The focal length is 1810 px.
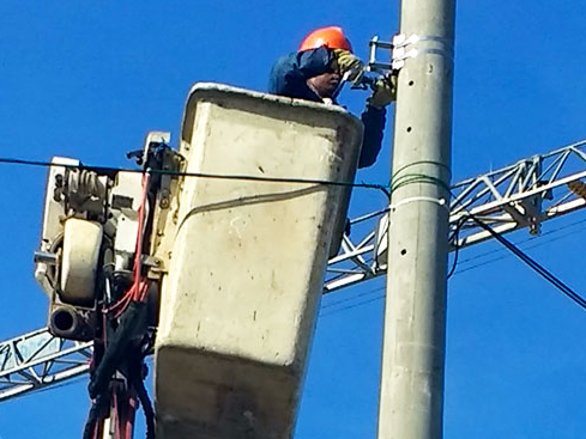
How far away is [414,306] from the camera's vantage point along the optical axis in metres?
4.64

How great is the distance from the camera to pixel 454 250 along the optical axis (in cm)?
719

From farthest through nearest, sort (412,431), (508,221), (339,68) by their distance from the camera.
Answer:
(508,221), (339,68), (412,431)

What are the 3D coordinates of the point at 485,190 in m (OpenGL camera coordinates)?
(2.70, 0.40, -25.28)

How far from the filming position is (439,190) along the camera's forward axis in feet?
15.8

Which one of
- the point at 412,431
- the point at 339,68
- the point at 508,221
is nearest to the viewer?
the point at 412,431

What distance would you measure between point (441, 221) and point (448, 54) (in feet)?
1.84

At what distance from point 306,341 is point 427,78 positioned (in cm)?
81

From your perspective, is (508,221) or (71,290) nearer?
(71,290)

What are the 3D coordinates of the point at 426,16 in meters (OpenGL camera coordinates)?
(0.37, 0.57, -5.09)

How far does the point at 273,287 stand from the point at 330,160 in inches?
17.3

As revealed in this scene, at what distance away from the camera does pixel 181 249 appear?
5.15 m

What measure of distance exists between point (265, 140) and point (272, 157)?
61 millimetres

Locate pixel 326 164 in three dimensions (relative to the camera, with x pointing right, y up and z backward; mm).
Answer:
(97, 160, -5252)

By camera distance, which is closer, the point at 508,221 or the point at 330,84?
the point at 330,84

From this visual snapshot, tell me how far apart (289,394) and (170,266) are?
0.56m

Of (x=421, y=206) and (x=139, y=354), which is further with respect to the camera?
(x=139, y=354)

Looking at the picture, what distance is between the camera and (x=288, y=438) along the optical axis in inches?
215

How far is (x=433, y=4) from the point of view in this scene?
511 cm

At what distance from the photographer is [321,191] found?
5208 millimetres

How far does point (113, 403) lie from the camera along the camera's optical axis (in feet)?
20.3

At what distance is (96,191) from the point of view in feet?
20.0

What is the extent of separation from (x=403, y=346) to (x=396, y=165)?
56 cm
